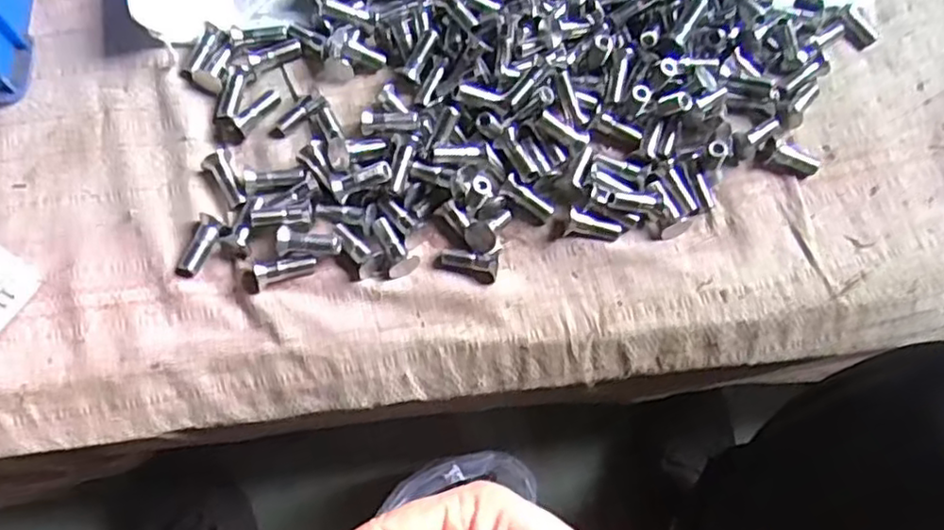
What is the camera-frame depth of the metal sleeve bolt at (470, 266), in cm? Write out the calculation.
Edge pixels: (434, 263), (498, 268)
True span across the line of sight ≈ 3.8 cm
Span in pixels = sqrt((498 - 434)^2 + (268 - 263)^2) = 64 px
Focal length ≈ 680 px
Distance = focal length * true span / span in pixels = 680 * 3.8 / 64 = 40.4 cm
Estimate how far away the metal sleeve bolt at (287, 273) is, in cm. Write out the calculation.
Edge pixels: (253, 278), (316, 258)
True span across the line of sight ≈ 3.9 cm
Span in pixels = sqrt((316 - 253)^2 + (278 - 258)^2) = 66 px
Distance = focal length * true span / span in pixels = 680 * 3.9 / 66 = 40.2 cm
